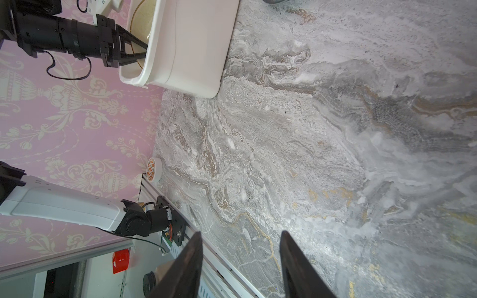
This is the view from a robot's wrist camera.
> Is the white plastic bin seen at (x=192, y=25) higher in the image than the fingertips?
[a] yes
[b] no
[a]
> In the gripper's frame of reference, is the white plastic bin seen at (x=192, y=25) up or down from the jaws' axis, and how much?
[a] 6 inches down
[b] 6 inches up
[b]
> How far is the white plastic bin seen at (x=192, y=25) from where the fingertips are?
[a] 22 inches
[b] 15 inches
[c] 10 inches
[b]
